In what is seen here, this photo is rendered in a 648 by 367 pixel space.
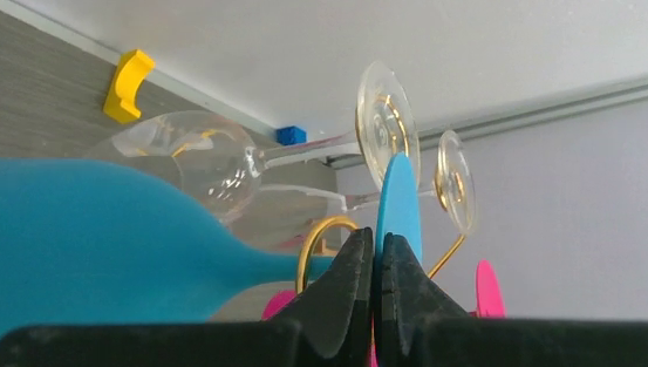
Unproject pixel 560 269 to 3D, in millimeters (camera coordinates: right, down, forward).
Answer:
(388, 140, 789)

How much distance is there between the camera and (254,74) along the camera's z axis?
0.660 metres

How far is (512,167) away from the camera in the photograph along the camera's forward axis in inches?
33.63

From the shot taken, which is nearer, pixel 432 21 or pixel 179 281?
pixel 179 281

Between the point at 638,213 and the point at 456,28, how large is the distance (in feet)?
1.456

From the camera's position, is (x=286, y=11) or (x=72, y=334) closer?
(x=72, y=334)

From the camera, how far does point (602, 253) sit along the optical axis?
762 millimetres

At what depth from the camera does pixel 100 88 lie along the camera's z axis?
53.3 cm

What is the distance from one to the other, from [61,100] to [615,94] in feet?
2.517

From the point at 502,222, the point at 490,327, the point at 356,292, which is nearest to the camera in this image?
the point at 490,327

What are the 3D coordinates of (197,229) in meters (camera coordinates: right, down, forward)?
(-0.037, 0.013, 0.155)

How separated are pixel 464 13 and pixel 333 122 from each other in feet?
1.099

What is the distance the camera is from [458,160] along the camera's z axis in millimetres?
330

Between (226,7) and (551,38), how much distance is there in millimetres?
398

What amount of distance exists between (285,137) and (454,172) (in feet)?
1.803

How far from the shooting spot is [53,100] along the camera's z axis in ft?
1.589

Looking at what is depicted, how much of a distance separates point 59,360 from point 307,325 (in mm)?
48

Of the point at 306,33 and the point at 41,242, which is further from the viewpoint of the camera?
the point at 306,33

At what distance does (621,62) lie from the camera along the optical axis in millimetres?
691

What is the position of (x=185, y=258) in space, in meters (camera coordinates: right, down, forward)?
(-0.039, 0.021, 0.150)

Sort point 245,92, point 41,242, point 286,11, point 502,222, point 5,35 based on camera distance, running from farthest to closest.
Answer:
point 502,222 → point 245,92 → point 286,11 → point 5,35 → point 41,242

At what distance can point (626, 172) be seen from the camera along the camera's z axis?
766 mm

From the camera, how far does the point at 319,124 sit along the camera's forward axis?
0.848m
